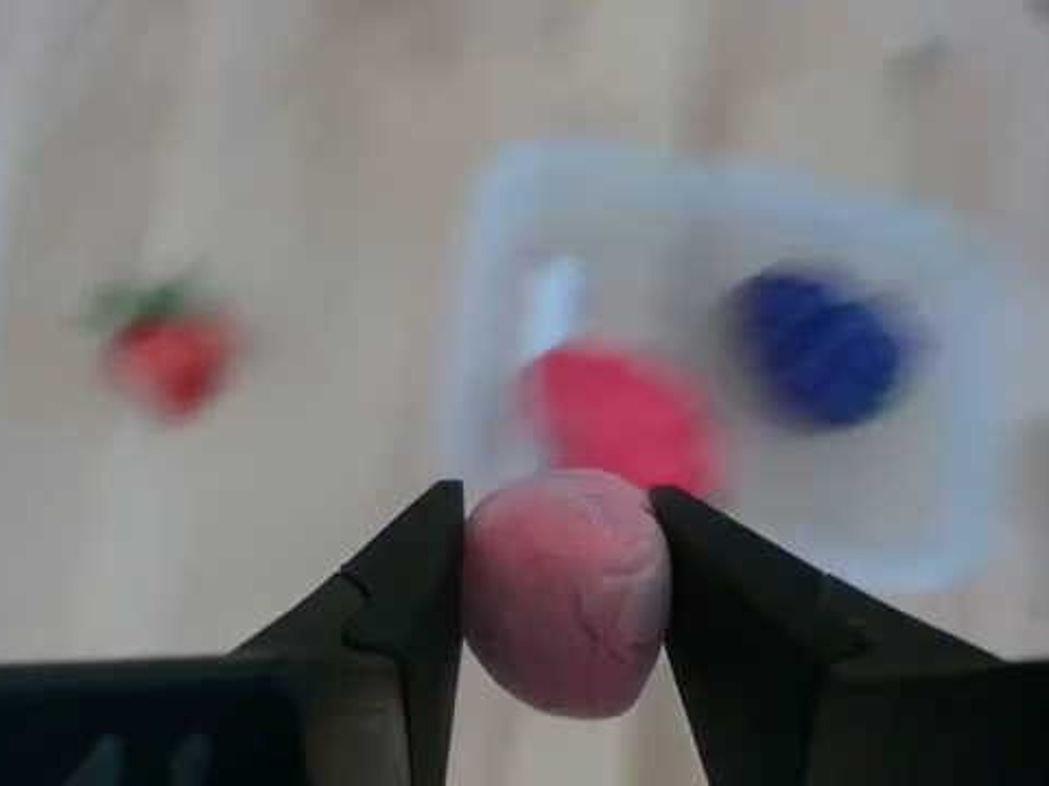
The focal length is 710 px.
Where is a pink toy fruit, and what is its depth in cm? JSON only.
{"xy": [569, 590], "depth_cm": 8.5}
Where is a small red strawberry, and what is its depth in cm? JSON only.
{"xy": [171, 337], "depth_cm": 21.2}
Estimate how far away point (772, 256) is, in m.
0.275
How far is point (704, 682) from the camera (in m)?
0.085
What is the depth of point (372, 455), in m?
0.244
